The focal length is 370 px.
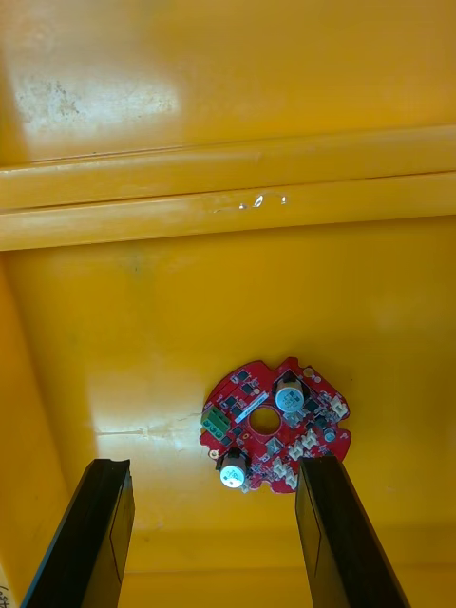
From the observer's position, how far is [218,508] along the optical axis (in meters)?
0.27

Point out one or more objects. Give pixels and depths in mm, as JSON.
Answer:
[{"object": "board", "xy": [275, 424], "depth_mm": 237}]

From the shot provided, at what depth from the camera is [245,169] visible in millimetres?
134

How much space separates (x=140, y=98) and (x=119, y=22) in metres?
0.03

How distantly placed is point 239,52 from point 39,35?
0.321ft

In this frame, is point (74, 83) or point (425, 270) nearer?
point (74, 83)

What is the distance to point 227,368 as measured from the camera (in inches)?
9.09

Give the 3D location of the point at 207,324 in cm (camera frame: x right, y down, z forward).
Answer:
(-0.7, 1.8, 22.2)

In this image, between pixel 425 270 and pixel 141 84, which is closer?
pixel 141 84

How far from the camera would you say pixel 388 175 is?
5.19 inches

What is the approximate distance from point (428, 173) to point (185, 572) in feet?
1.04

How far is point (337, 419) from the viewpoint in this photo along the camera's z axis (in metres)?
0.22

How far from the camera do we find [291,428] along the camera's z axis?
0.23 metres

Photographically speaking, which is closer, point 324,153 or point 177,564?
point 324,153

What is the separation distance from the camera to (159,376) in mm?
235

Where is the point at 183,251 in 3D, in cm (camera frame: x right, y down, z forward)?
(-2.0, -2.4, 20.9)

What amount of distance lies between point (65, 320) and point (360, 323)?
0.578 ft

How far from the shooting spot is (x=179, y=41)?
0.583ft
